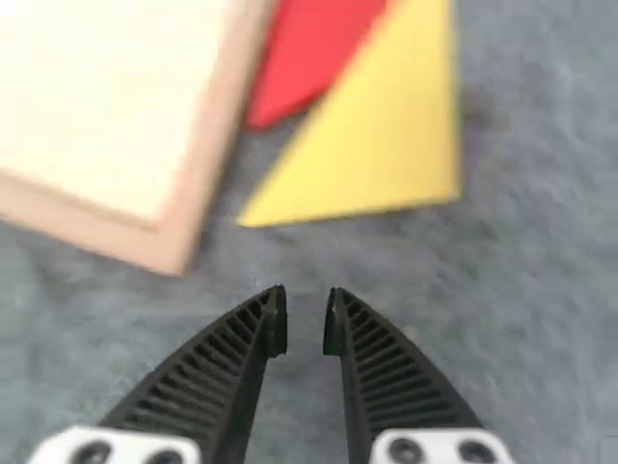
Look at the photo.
Which is closer to where the photo was taken from, point (145, 361) or point (420, 377)? Answer in a sentence. Point (420, 377) is closer.
Please determine how far apart point (420, 377) and point (584, 281) are. Tell me briefly. 9.4 cm
Point (276, 125) — depth? Tell me briefly. 14.0 cm or so.
Give me the range from the camera to point (584, 281). Tell me briefly. Estimated at 15.1 cm.
From where this photo was taken, how far away is point (381, 363)? Tell me briefly. About 9.7 cm.
how far away is point (493, 27) from the camera in this shot
Answer in a sentence. Point (493, 27) sits about 15.5 cm away.
